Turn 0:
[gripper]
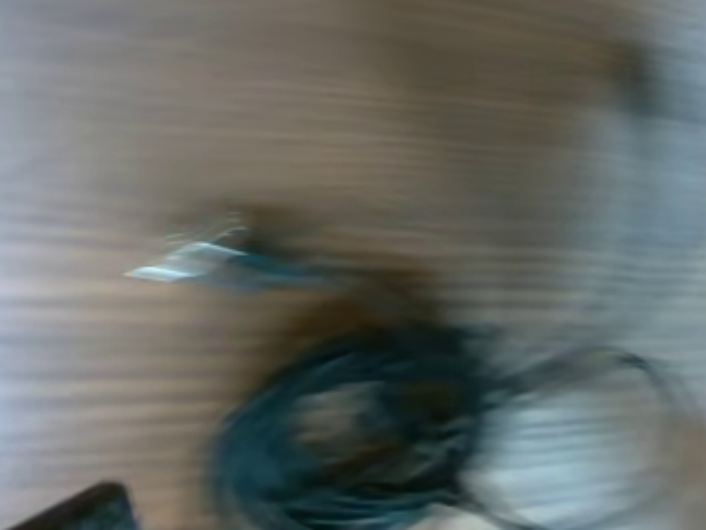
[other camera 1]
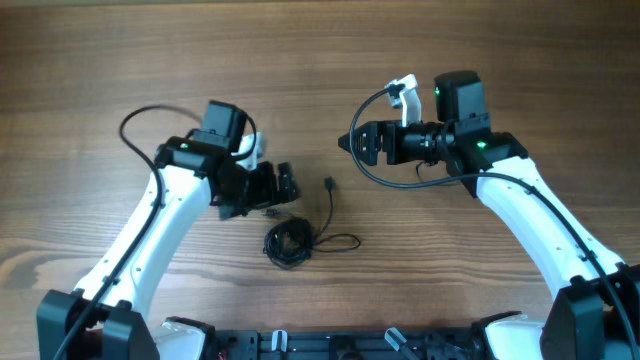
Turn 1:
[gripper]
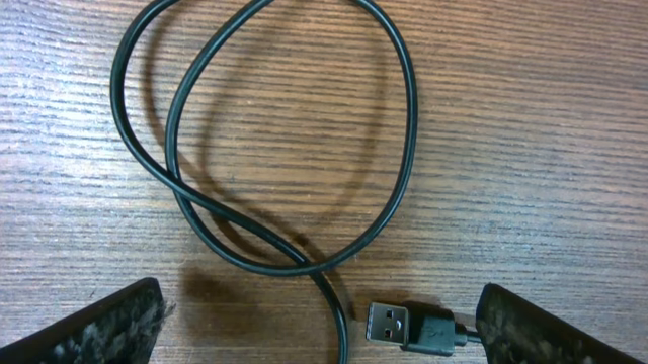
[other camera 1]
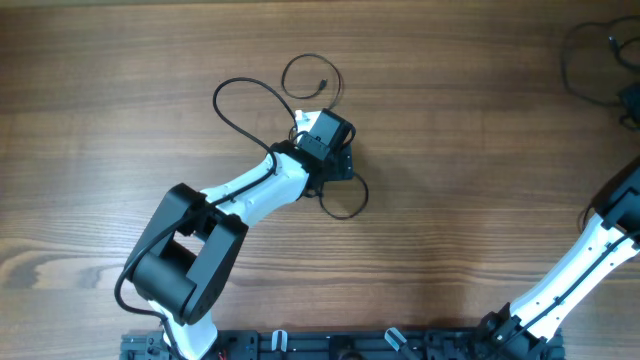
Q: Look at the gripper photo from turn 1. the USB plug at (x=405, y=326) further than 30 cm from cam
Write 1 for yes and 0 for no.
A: 0
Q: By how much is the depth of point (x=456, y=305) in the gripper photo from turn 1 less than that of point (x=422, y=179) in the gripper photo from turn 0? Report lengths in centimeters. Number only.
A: 7.0
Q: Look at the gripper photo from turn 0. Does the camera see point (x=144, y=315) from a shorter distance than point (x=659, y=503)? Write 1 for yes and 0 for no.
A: 1
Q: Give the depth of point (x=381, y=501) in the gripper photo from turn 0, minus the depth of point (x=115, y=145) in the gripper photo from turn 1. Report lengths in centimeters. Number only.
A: 13.1
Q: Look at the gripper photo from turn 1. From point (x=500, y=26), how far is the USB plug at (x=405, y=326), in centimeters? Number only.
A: 11.1
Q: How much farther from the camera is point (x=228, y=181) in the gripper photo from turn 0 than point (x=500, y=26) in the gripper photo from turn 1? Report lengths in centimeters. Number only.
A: 6.0
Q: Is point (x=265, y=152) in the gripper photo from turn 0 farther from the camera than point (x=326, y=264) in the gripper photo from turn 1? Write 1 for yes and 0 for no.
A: 1
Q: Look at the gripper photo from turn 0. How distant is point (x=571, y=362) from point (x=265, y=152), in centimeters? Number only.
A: 13.6
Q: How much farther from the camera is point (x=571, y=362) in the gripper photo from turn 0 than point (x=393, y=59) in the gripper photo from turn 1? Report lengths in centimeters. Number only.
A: 11.9
